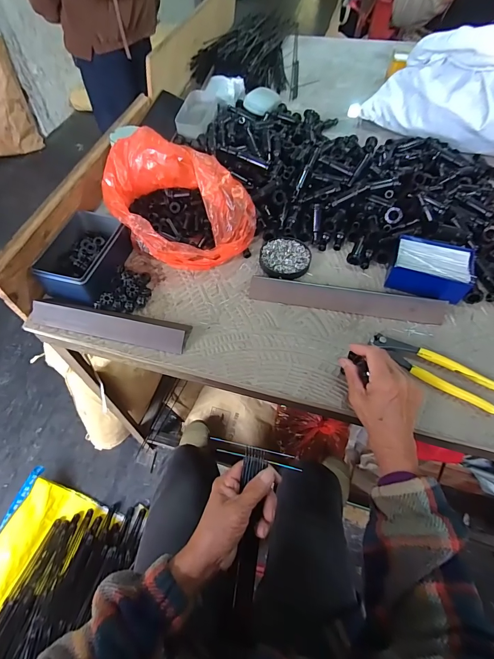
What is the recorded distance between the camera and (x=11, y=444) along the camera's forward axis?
1198 millimetres

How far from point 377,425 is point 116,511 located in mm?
1006

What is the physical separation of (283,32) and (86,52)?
2.433 ft

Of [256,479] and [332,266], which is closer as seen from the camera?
[256,479]

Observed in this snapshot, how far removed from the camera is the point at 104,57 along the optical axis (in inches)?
51.35

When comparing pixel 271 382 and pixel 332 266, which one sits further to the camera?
pixel 332 266

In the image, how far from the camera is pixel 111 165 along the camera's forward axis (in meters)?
0.540

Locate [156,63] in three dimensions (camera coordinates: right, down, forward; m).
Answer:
(-0.195, -0.560, 0.715)

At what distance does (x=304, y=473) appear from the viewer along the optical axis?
0.592 m

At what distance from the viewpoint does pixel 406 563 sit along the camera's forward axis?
352 mm

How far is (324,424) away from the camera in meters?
1.087

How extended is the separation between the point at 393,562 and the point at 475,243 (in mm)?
508

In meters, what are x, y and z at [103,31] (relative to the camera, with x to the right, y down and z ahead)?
(-0.525, -1.078, 1.218)

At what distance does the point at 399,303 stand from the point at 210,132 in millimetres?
509

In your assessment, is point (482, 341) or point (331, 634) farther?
point (482, 341)

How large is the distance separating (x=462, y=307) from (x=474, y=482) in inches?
28.33

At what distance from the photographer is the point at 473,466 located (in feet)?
3.119

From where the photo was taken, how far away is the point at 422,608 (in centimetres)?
33.4

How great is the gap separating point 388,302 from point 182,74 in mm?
812

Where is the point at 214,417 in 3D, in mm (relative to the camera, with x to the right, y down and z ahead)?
(-113, 291, 1132)

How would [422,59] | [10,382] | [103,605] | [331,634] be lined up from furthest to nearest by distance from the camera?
[10,382], [422,59], [331,634], [103,605]

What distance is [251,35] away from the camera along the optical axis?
1.033 m

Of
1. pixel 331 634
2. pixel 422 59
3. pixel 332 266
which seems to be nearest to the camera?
pixel 331 634
